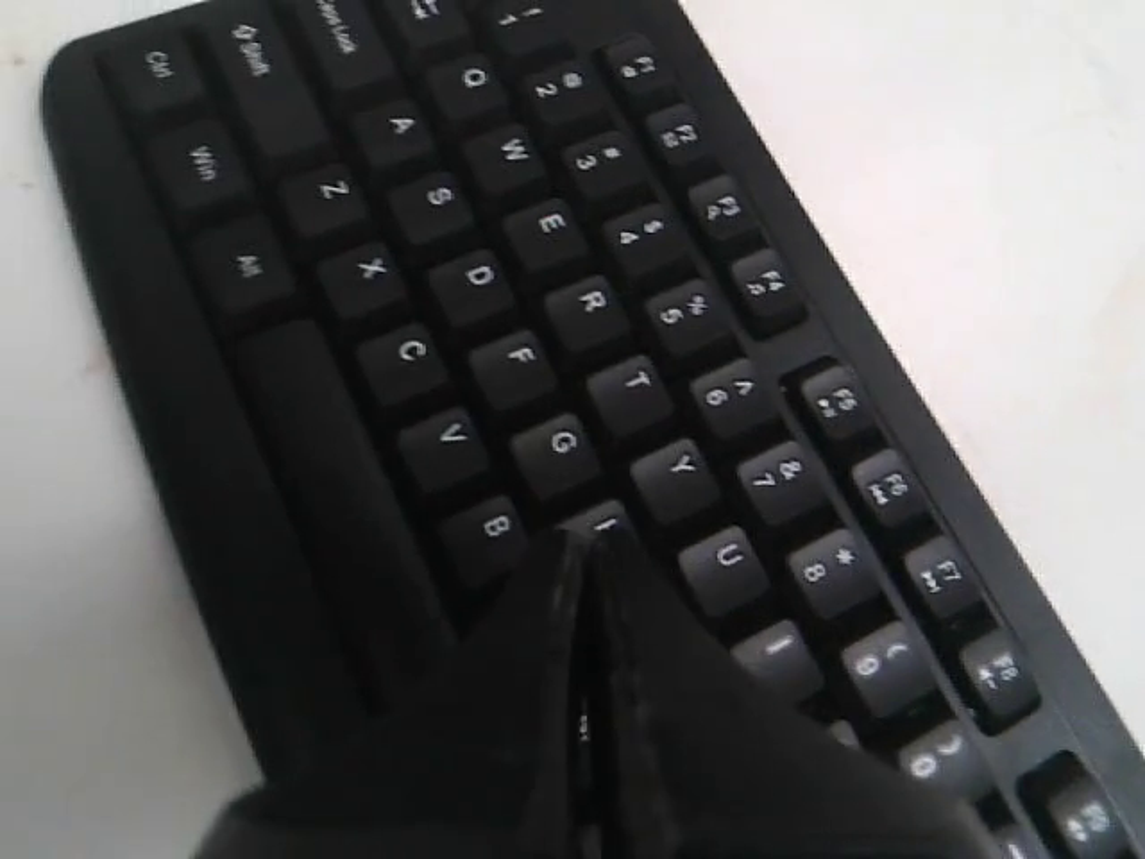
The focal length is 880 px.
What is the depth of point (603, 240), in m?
0.187
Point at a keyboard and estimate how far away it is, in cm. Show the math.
Location: (462, 278)
Opposite edges: (195, 591), (890, 351)
Apparent size = √((890 - 195)² + (591 - 351)²) = 735 px
Actual size ≈ 14.7 cm
Depth = focal length · actual size / apparent size = 880 · 14.7 / 735 = 17.6 cm
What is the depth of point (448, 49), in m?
0.196
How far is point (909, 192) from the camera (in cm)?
23.0
